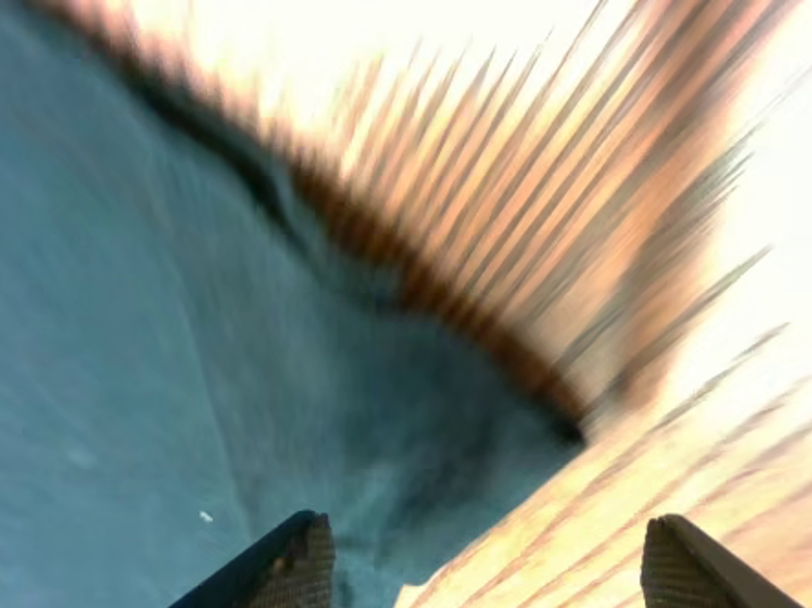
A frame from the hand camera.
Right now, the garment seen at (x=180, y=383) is 0.074 m from the gripper tips.
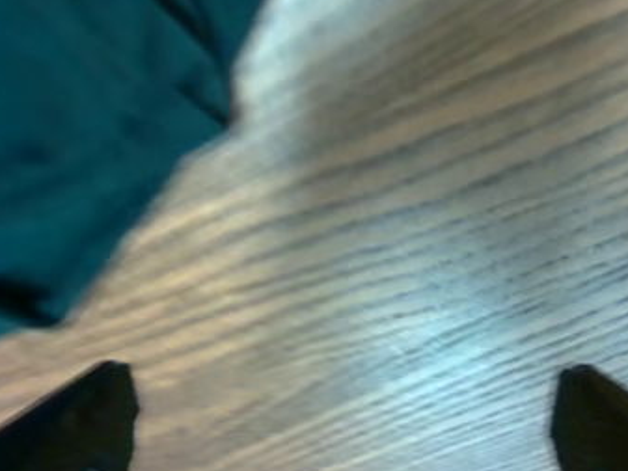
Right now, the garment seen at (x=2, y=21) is 0.145 m from the gripper tips.
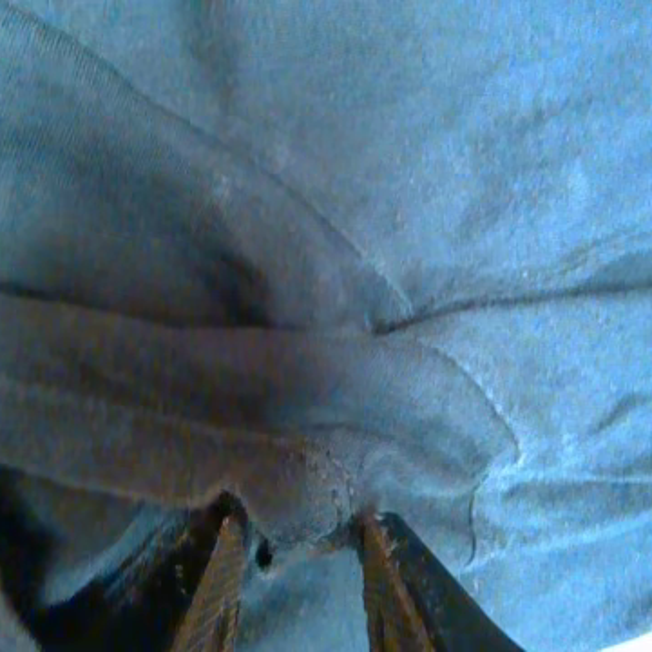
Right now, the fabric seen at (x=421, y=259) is 0.059 m from the gripper tips.
